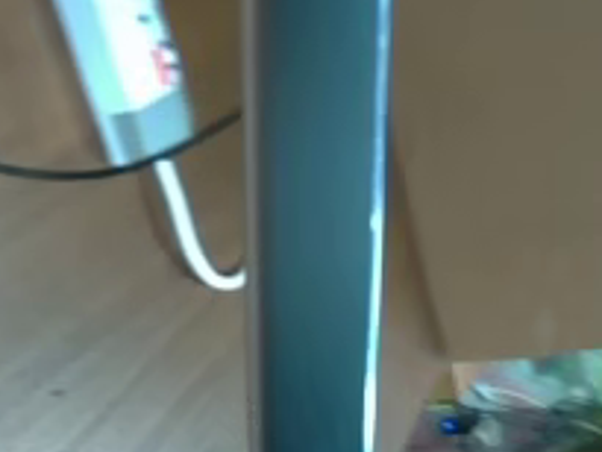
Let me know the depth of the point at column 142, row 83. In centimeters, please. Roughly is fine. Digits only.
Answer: 49
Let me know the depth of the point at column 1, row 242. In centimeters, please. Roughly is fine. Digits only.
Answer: 42
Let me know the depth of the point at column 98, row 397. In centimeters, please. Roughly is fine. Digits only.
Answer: 47
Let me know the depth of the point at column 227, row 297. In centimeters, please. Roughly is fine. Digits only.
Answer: 59
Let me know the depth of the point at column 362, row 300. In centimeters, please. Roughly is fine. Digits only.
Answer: 6
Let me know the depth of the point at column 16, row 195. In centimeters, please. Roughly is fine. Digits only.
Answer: 43
